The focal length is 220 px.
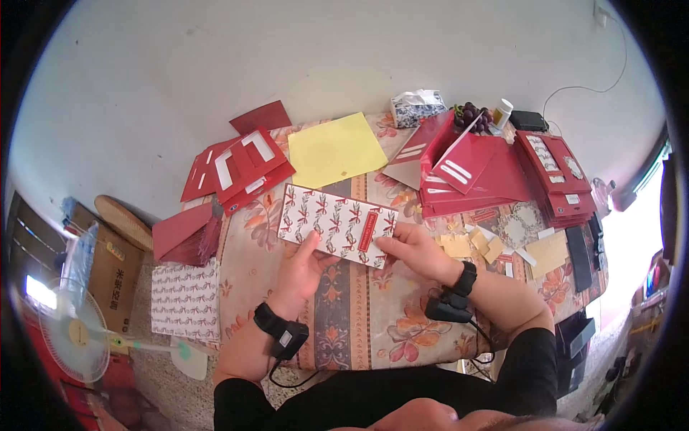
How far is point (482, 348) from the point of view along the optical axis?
261 mm

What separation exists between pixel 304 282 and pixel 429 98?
0.500 m

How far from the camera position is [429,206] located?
1.302 ft

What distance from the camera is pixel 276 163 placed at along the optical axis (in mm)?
505

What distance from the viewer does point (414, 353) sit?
11.34 inches

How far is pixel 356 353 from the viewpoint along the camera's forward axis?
305 millimetres

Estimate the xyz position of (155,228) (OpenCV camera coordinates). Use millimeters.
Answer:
(-446, 47, 389)

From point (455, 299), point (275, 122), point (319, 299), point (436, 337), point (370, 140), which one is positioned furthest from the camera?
point (275, 122)

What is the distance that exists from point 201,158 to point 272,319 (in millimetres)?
562

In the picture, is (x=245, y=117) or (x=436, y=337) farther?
(x=245, y=117)

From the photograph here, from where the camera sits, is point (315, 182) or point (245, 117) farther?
point (245, 117)

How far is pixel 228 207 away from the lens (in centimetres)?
46.5

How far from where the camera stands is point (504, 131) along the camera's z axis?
1.522 feet

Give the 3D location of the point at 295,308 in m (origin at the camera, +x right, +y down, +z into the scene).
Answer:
(-0.069, 0.150, 0.307)

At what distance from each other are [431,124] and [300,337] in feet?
1.694

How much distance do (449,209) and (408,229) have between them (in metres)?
0.145

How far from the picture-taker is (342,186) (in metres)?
0.457

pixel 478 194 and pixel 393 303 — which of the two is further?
pixel 478 194

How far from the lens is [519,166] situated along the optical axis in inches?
15.32

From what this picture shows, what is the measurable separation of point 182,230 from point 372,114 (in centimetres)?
55.8

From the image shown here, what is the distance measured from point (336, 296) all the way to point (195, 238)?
29.4 cm

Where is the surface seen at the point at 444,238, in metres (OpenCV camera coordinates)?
(0.179, 0.050, 0.354)

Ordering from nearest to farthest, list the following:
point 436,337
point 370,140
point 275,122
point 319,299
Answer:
point 436,337, point 319,299, point 370,140, point 275,122
